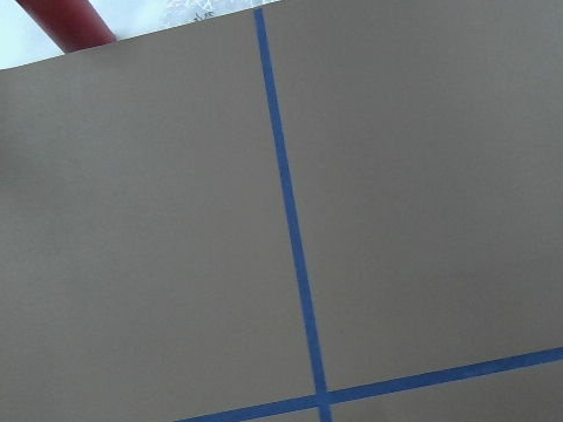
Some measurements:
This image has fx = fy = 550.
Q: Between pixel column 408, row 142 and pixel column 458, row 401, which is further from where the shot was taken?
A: Pixel column 408, row 142.
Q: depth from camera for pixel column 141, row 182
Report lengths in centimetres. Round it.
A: About 53 cm.
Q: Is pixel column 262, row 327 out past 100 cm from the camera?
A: No.
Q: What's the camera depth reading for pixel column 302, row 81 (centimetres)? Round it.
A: About 54 cm.
